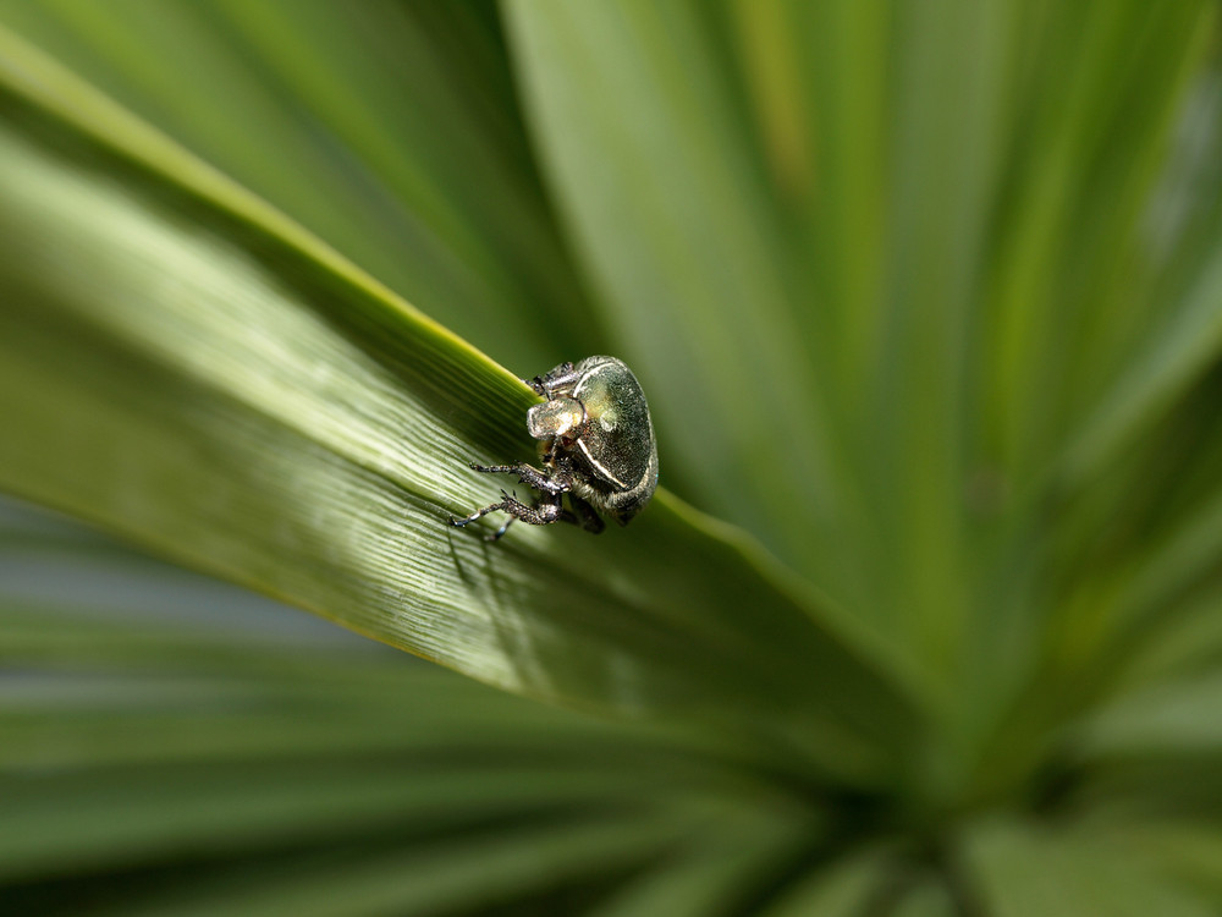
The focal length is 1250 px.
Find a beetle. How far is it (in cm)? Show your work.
Location: (582, 450)
Endpoints: (494, 541), (631, 372)
Size in pixels = sqrt((631 - 494)**2 + (541 - 372)**2) = 218 px
Real size ~ 1.4 cm
Depth = focal length * real size / size in pixels = 1250 * 1.4 / 218 = 8.0 cm
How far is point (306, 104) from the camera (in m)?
0.090
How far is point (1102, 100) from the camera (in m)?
0.096
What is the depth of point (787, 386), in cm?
9.7
